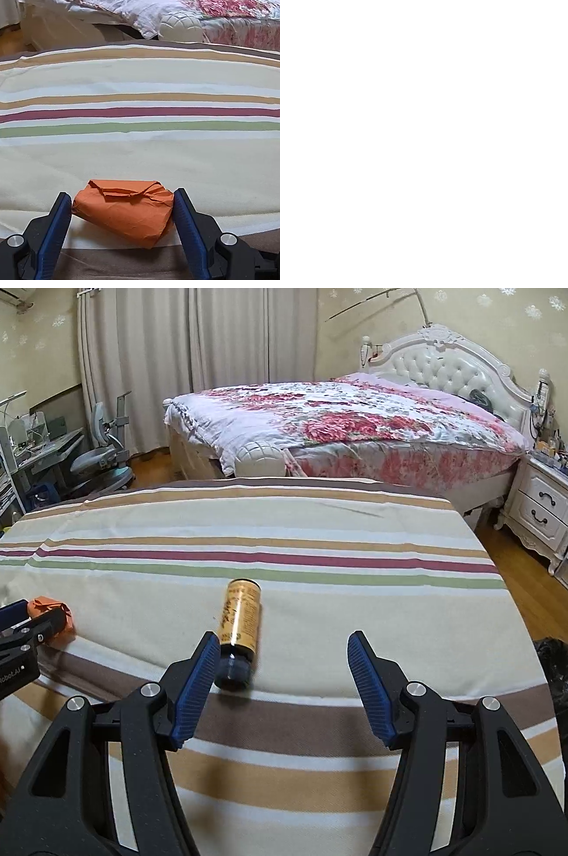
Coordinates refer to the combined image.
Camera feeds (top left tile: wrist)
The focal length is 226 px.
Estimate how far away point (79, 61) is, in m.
0.261
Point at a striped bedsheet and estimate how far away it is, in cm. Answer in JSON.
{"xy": [118, 85], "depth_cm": 22.3}
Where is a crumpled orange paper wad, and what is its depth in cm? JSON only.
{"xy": [125, 219], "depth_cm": 10.7}
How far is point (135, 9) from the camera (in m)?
0.450
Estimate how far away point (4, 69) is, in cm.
26.2
